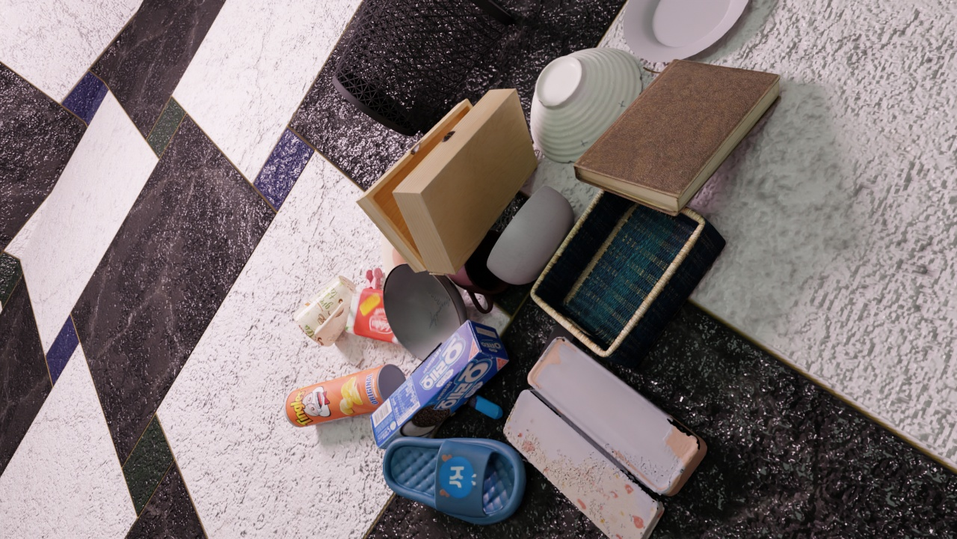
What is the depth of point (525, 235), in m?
0.836
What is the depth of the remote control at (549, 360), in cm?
86.2
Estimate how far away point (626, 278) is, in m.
0.766
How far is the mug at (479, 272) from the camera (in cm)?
95.4
